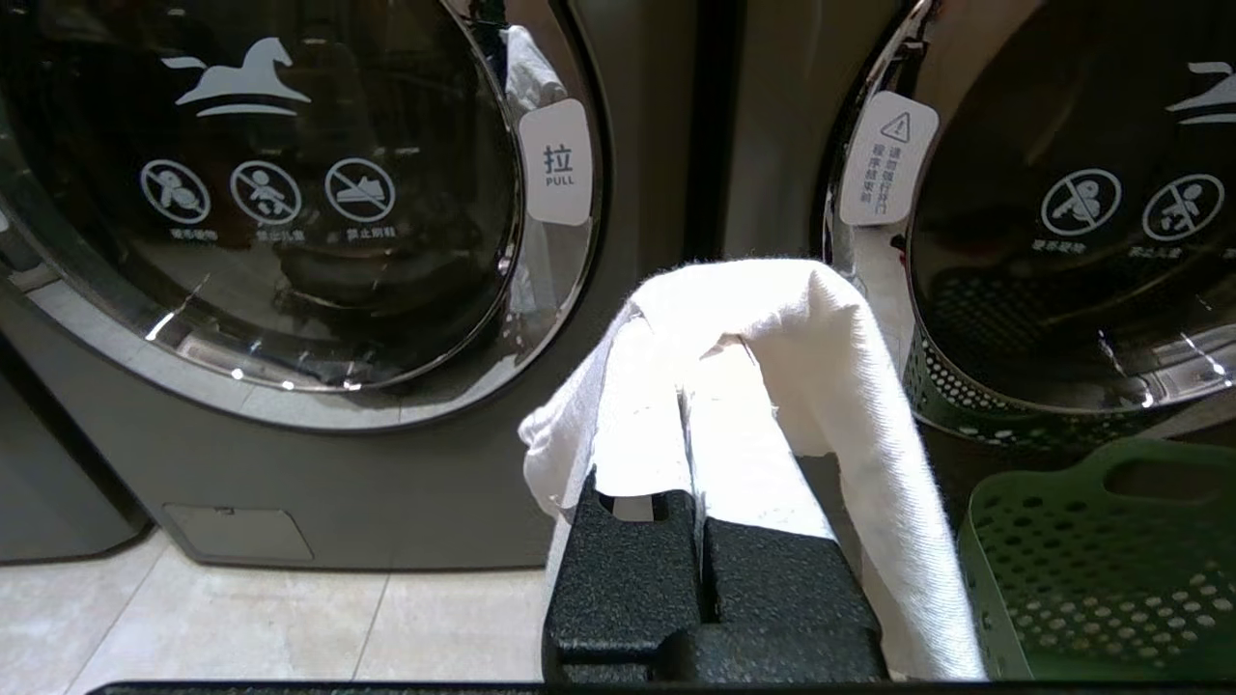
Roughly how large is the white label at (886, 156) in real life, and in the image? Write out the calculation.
True size ≈ 9.3 cm
Edge pixels: (864, 225), (906, 99)
Apparent size = √((906 − 864)² + (225 − 99)²) = 133 px
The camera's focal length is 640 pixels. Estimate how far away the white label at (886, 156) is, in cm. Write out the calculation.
Depth = focal length × true size / apparent size = 640 × 9.3 / 133 = 44.8 cm
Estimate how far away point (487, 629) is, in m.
0.80
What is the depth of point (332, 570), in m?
0.86
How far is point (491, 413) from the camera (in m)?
0.66
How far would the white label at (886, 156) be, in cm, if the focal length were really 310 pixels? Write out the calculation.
Depth = focal length × true size / apparent size = 310 × 9.3 / 133 = 21.7 cm
